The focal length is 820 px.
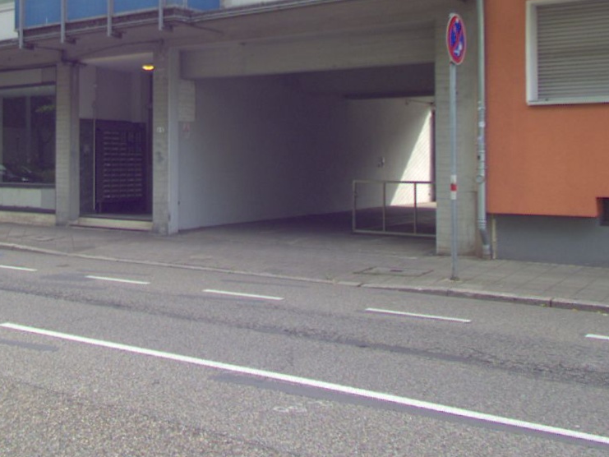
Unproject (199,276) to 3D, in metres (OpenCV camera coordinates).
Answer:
(-1.40, 0.63, 11.06)

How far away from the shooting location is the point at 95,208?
16.7m

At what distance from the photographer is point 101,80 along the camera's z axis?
1715 cm

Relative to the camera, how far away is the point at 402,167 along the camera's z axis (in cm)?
2478

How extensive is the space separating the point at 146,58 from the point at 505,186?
23.1ft

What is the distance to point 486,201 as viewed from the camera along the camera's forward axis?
39.1 ft

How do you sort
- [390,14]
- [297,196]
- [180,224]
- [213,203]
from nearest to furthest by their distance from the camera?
[390,14] → [180,224] → [213,203] → [297,196]

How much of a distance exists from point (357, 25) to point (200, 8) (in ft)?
8.54

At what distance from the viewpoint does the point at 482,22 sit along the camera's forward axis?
1205 centimetres

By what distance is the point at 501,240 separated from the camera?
12.3 m

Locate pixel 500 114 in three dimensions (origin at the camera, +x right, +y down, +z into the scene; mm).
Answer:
(2585, -1527, 11977)

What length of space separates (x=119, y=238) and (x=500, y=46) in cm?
700

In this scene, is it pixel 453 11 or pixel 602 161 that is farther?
pixel 602 161

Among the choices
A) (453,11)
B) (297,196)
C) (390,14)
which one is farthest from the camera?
(297,196)

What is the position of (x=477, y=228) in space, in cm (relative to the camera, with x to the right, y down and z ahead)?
(232, -4, 1239)

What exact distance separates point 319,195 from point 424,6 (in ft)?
27.3

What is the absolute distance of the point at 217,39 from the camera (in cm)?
1418

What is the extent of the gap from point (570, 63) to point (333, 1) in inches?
126

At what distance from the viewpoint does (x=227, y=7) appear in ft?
46.0

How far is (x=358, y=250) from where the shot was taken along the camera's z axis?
13.1 metres

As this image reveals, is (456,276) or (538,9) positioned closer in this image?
(456,276)

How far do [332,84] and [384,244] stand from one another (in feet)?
20.2
